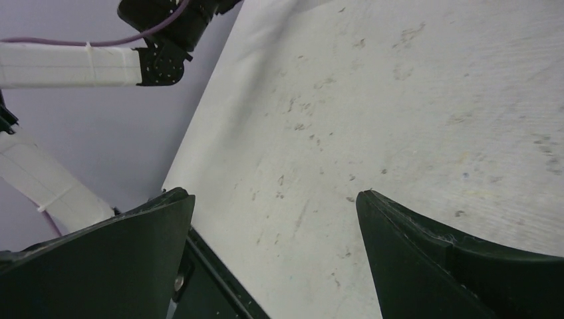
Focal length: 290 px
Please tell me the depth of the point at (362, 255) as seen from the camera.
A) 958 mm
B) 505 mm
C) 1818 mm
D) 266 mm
D

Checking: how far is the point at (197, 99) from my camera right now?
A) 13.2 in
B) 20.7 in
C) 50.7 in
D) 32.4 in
D

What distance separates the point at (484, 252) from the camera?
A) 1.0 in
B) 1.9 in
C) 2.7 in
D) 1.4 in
C

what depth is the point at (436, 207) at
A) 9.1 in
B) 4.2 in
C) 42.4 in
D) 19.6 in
A

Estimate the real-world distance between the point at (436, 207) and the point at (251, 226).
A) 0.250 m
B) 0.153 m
A

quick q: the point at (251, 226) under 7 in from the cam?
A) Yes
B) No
B

